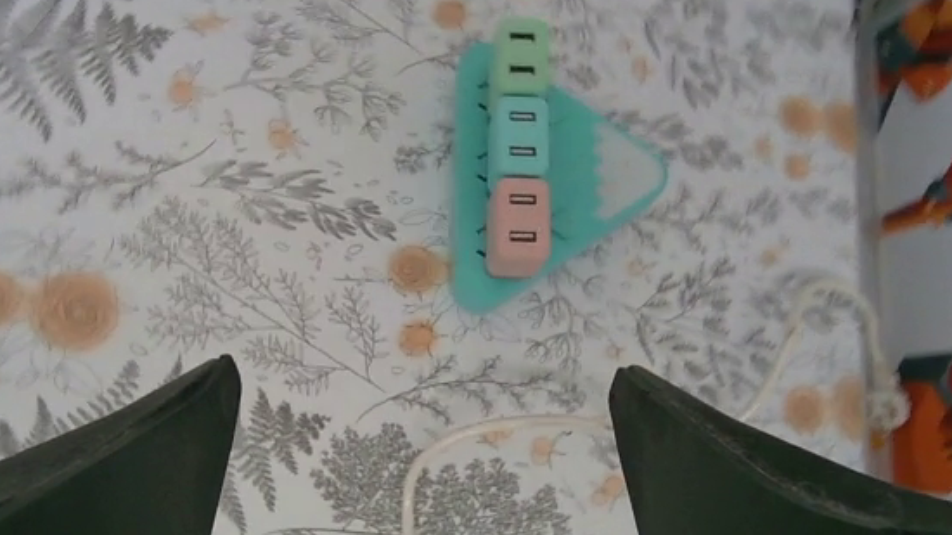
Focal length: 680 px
Is the pink plug @ (518, 227) leftward or rightward of the gripper? -> right
Advance the TCP 7 centimeters along its approach direction: would it remain short of the pink plug @ (518, 227)? Write 1 for yes and 0 for no. -> 1
